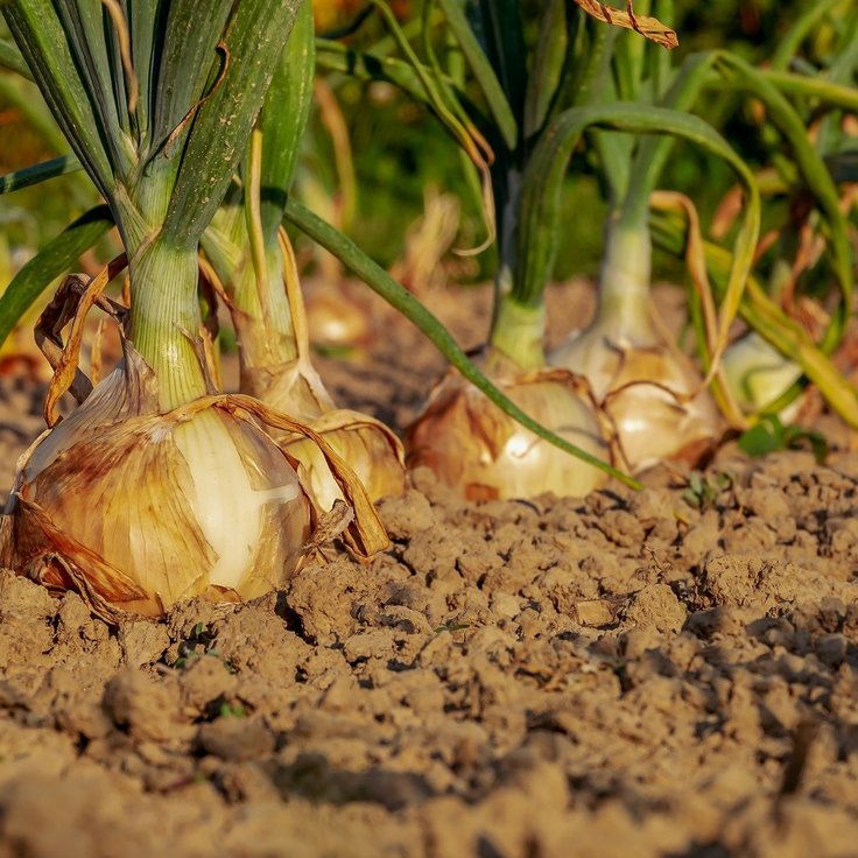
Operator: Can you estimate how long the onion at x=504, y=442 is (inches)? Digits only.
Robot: 3.1
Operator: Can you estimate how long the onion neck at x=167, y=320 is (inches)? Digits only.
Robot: 2.2
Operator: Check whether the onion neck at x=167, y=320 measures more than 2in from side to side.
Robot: no
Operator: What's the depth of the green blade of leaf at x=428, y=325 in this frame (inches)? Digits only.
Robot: 27.3
